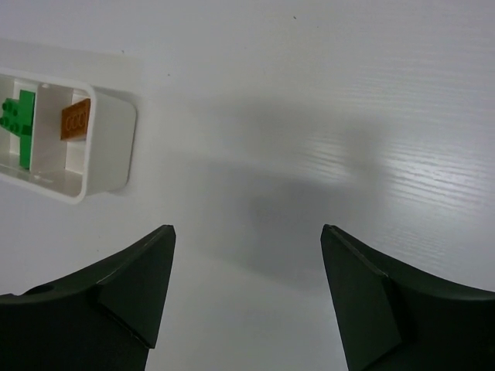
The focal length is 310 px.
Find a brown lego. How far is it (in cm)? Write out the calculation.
Location: (74, 115)
Edge pixels: (73, 139), (76, 103)
Apparent size = sqrt((76 - 73)^2 + (139 - 103)^2) = 36 px
True size: about 3.3 cm
Depth = focal length * true size / apparent size = 310 * 3.3 / 36 = 28.4 cm
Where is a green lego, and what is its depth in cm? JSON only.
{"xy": [16, 120], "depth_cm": 30.5}
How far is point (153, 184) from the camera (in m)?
0.289
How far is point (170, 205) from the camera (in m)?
0.285
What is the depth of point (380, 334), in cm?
8.4
